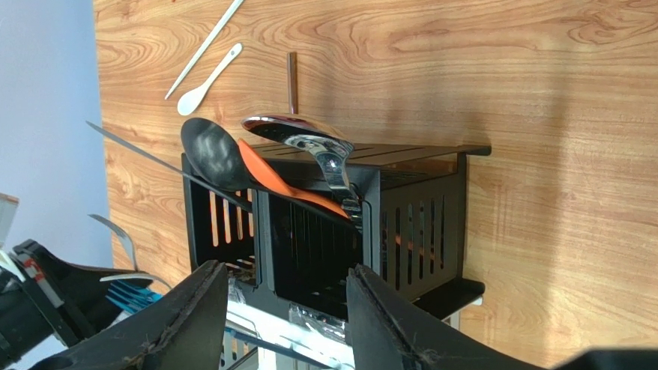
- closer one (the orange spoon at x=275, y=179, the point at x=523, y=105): The orange spoon at x=275, y=179.
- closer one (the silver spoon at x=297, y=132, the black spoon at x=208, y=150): The silver spoon.
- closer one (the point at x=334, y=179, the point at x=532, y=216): The point at x=334, y=179.
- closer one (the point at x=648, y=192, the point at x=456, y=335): The point at x=456, y=335.
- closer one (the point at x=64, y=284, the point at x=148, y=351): The point at x=148, y=351.
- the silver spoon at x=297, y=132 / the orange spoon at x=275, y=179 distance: 6 centimetres.
